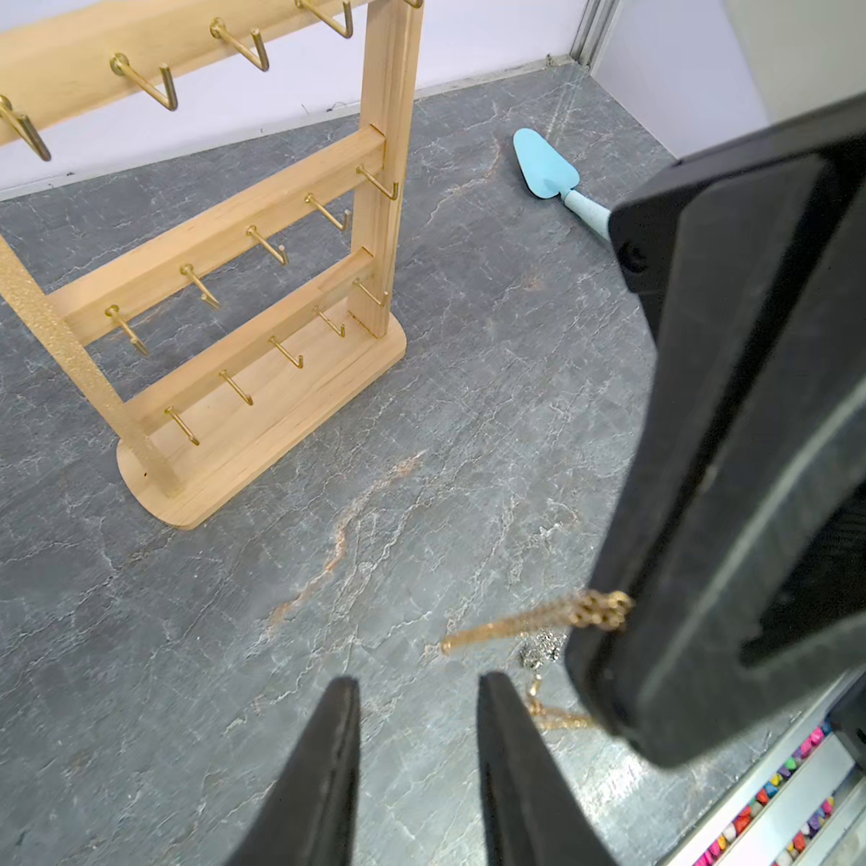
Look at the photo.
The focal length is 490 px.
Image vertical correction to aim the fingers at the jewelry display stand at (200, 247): up
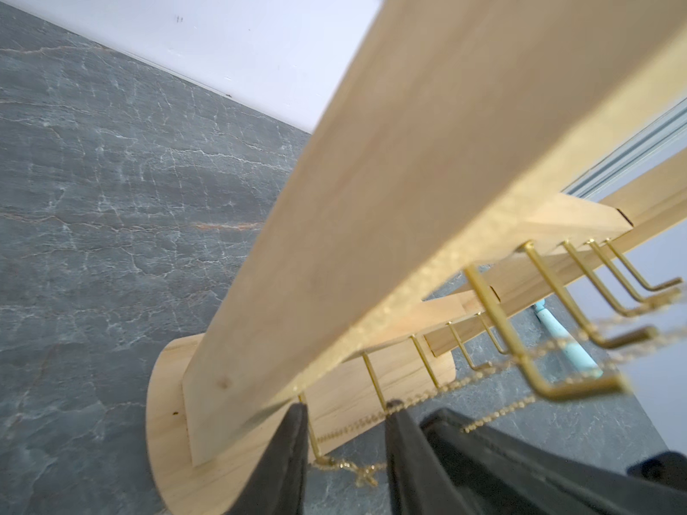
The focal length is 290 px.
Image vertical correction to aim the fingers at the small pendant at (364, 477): down
